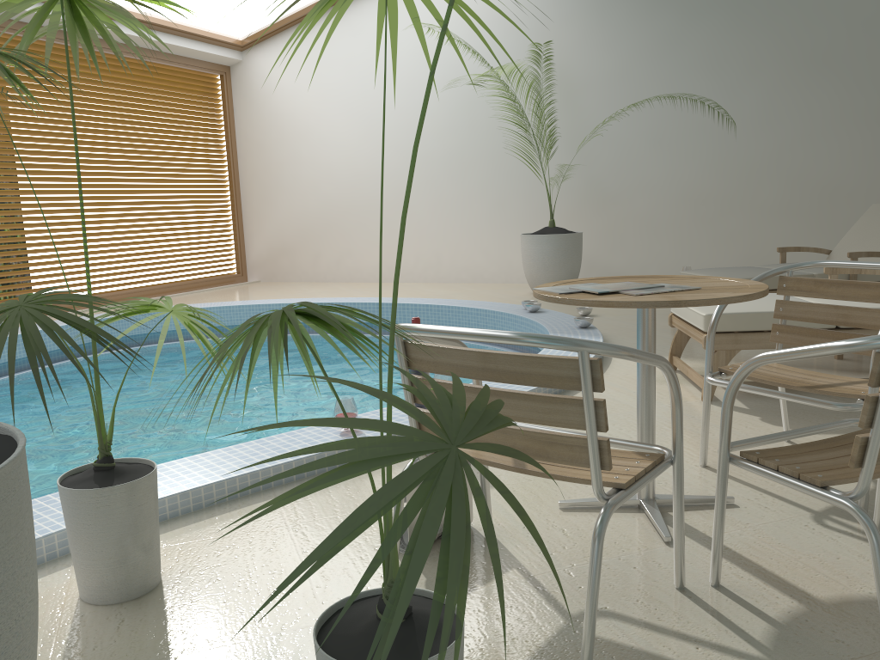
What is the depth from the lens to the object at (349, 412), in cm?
320.2
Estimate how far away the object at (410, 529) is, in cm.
229.9
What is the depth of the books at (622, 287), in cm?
232.2
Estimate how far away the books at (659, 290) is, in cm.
227.8
